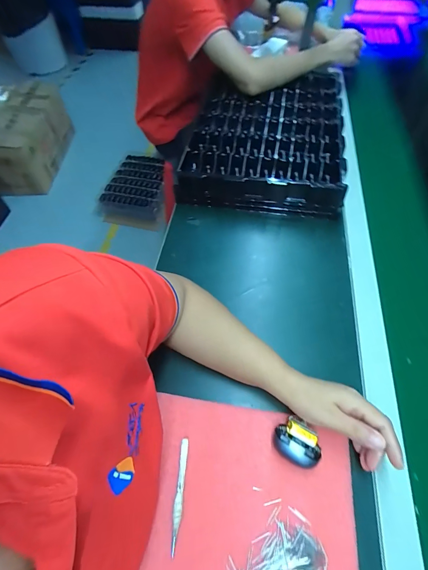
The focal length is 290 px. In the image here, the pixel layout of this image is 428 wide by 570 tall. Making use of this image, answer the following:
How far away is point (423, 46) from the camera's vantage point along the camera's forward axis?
1.062 metres

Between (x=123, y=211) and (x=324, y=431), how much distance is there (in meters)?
1.520

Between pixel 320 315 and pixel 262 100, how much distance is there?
55.9 centimetres

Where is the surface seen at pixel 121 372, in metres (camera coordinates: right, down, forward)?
(-0.077, 0.073, 0.242)

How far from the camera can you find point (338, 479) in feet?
1.132

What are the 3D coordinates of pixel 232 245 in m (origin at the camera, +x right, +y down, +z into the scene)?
(0.036, -0.074, 0.552)

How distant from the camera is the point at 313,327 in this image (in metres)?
0.463

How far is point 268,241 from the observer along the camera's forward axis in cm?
56.8

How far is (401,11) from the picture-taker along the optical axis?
40.88 inches

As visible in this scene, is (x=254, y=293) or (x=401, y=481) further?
(x=254, y=293)

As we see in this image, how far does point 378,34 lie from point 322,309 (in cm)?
156.7

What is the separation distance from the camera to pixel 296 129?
0.671 meters

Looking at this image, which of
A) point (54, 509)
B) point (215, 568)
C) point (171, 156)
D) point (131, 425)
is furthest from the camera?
point (171, 156)

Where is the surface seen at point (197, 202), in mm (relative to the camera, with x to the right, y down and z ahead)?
(-35, -174, 610)

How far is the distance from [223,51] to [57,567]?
0.908 m

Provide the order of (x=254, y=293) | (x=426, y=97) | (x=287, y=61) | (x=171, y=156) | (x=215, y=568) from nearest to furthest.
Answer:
(x=215, y=568) < (x=254, y=293) < (x=287, y=61) < (x=171, y=156) < (x=426, y=97)

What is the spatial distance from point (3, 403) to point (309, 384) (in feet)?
1.020

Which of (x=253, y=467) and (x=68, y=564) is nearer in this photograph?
(x=68, y=564)

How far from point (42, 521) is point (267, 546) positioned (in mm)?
258

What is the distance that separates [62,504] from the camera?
0.178 meters

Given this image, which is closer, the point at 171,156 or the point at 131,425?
the point at 131,425

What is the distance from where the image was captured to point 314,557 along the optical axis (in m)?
0.310

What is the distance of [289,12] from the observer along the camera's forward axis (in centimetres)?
81.5
